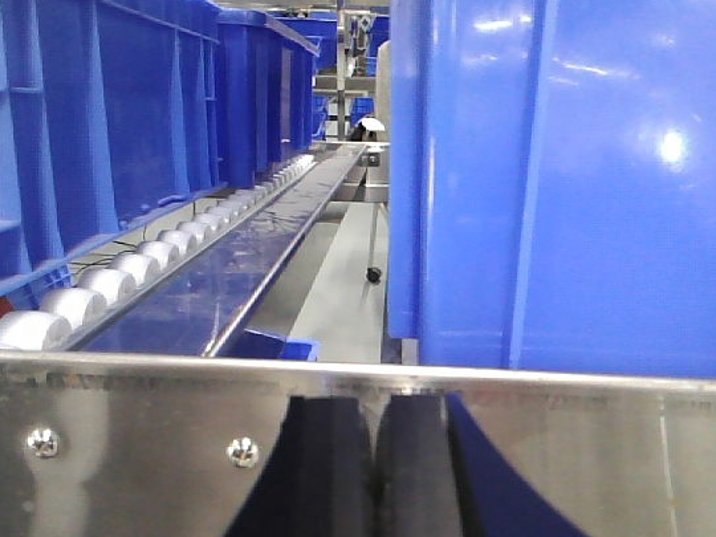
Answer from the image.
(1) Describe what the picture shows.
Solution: Large blue plastic containers stand on both sides of a metal frame with a row of white rollers, with dark gripper fingers at the bottom edge.
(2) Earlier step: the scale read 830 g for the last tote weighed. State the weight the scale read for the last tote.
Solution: 830 g
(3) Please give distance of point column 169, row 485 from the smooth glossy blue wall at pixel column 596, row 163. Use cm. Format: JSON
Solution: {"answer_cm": 16.5}
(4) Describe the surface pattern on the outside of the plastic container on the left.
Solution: raised vertical ribs
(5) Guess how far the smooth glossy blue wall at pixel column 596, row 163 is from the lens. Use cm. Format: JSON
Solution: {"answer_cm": 19.3}
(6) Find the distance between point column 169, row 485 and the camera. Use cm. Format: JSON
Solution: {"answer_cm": 21.0}
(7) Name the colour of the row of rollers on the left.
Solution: white
